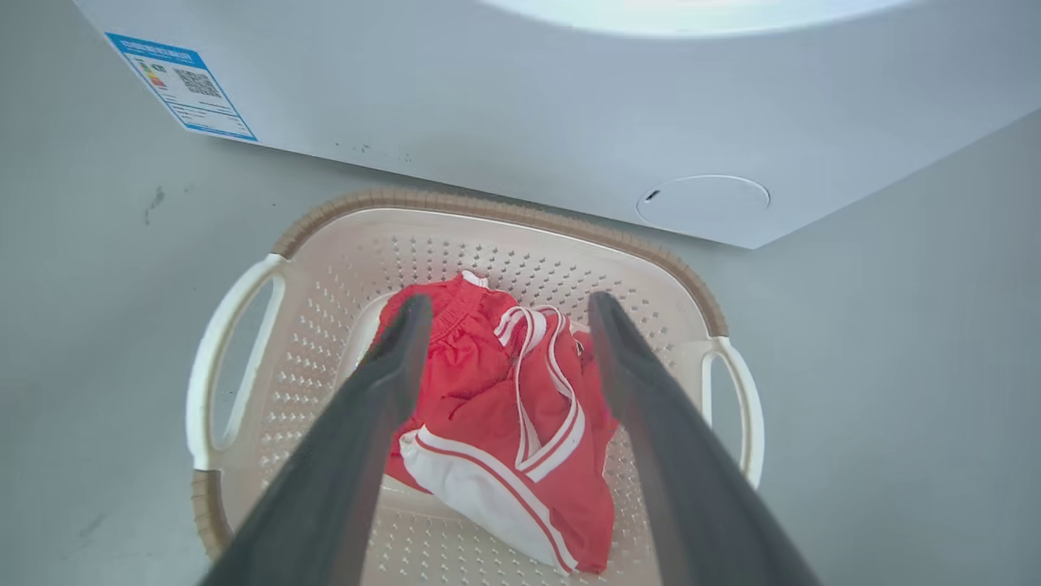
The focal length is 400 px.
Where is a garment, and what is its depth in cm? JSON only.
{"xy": [504, 436], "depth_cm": 29.3}
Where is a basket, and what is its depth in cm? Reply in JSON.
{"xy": [388, 238], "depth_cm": 29.2}
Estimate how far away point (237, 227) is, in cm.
38.8
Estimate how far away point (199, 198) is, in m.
0.392
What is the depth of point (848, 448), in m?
0.430
